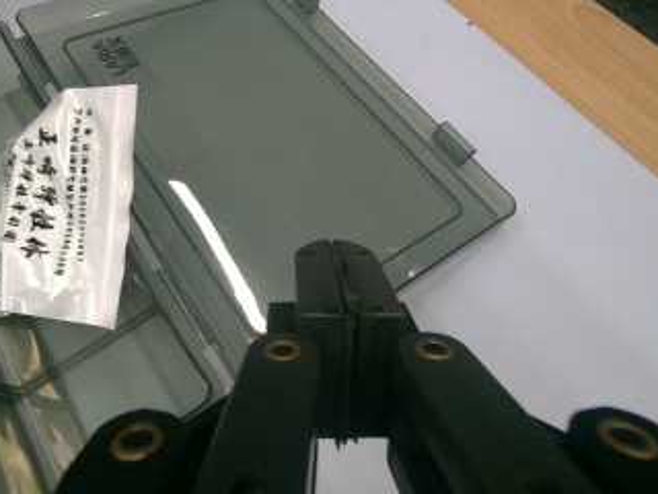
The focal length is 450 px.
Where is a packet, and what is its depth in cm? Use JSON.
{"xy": [56, 202], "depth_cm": 14.8}
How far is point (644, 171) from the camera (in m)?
0.205
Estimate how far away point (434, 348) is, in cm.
7.0
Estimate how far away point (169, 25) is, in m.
0.244
